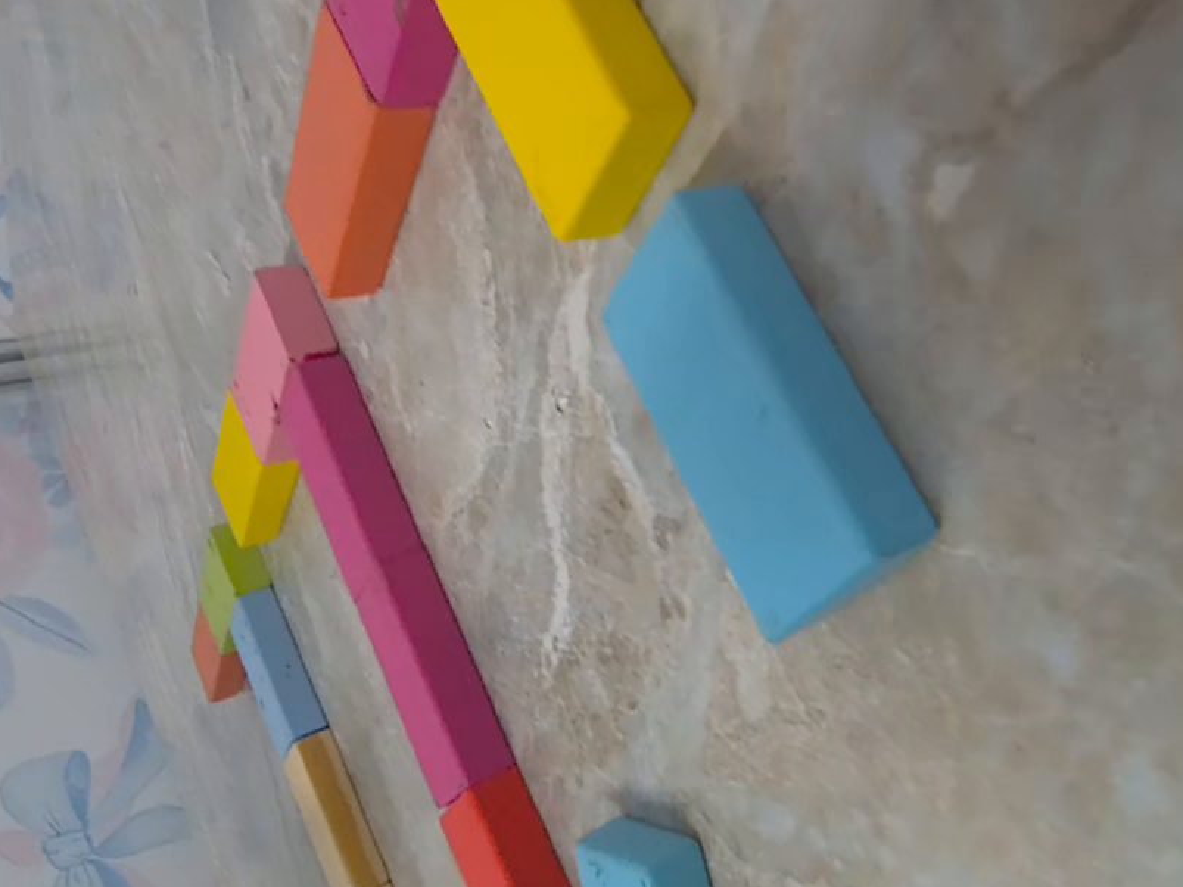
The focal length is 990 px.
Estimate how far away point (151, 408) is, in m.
0.49
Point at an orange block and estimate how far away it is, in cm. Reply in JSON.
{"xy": [363, 143], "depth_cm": 21.4}
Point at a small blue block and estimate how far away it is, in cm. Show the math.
Position in the image: (265, 641)
Edges: (245, 596), (302, 738)
Size in pixels = sqrt((302 - 245)^2 + (738 - 596)^2) = 153 px
True size: about 5.8 cm
Depth = focal length * true size / size in pixels = 990 * 5.8 / 153 = 37.5 cm
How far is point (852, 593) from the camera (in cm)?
14.0
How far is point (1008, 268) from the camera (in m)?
0.12
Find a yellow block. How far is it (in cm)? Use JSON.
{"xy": [590, 100], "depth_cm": 15.1}
